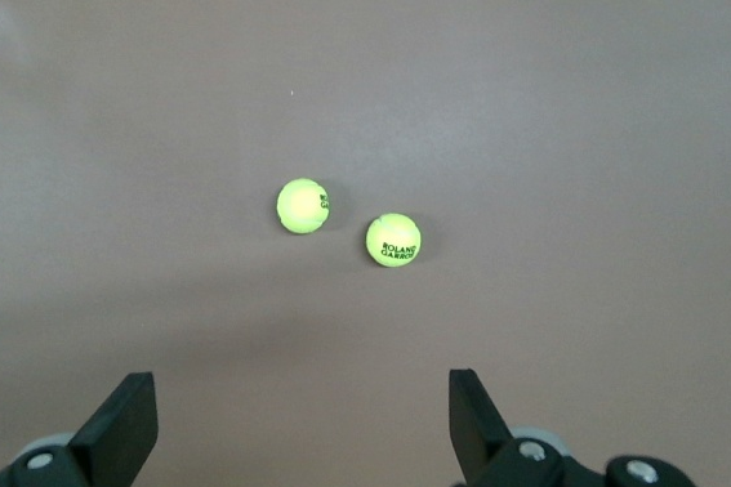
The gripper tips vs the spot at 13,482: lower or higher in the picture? The gripper tips are higher in the picture.
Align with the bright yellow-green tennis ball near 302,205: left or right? Measured against the claw, the bright yellow-green tennis ball near 302,205 lies left.
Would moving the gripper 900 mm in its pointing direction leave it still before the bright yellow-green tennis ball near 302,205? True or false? False
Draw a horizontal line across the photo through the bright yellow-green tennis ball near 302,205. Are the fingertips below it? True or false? True.
